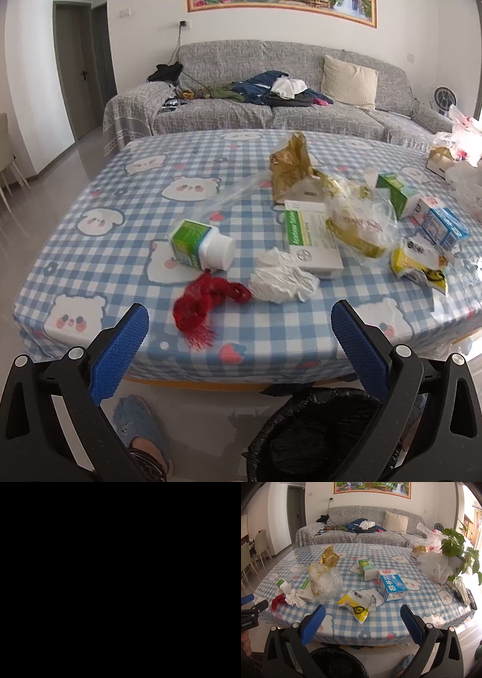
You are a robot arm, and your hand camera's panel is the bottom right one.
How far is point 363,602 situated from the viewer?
0.808 ft

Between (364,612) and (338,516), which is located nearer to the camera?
(364,612)

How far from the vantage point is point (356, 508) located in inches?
51.73

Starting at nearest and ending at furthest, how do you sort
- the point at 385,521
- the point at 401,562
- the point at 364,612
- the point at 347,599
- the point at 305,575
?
the point at 364,612 → the point at 347,599 → the point at 305,575 → the point at 401,562 → the point at 385,521

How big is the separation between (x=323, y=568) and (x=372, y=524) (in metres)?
1.288

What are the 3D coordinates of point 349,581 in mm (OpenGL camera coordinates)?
(-51, -5, -329)

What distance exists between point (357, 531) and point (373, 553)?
80.5cm

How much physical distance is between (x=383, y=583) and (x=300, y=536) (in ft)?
4.413

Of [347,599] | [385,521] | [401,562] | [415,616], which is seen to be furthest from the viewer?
[385,521]

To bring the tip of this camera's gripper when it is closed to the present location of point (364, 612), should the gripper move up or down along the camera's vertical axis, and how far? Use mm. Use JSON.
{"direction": "down", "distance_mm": 43}

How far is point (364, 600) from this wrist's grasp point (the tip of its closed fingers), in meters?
0.121

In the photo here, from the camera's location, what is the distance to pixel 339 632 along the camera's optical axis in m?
0.191

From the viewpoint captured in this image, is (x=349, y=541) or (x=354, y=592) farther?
(x=349, y=541)

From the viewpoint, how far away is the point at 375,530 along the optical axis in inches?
46.59

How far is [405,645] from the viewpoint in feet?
1.096

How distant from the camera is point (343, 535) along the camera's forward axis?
3.426 ft

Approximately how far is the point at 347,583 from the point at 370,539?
90.5cm

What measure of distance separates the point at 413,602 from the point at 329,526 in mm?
1666

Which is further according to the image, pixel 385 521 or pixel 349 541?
pixel 385 521

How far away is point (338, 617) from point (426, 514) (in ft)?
7.906

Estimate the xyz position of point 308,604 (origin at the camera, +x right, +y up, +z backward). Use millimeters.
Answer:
(-169, -75, -241)

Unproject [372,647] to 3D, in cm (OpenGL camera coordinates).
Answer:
(4.3, -34.0, -38.3)

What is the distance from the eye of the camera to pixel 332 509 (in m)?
1.305

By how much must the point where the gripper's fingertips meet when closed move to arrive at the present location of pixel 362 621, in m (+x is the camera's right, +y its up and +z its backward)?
(-0.005, -0.059, -0.070)

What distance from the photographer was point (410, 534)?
4.693ft

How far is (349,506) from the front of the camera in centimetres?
130.2

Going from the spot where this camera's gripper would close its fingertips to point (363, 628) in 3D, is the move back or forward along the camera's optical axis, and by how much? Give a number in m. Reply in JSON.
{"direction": "forward", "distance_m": 0.073}
